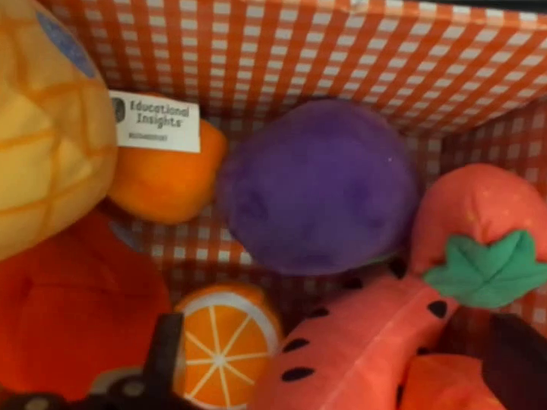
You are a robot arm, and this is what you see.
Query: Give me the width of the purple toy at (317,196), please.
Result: Approximately 74 millimetres.
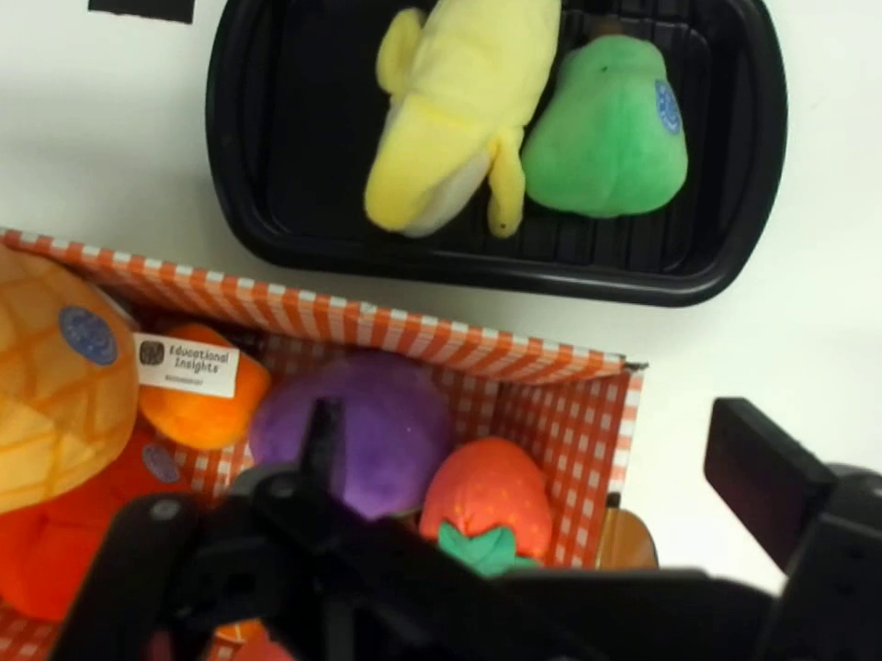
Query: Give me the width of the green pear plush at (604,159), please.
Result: Approximately 60 millimetres.
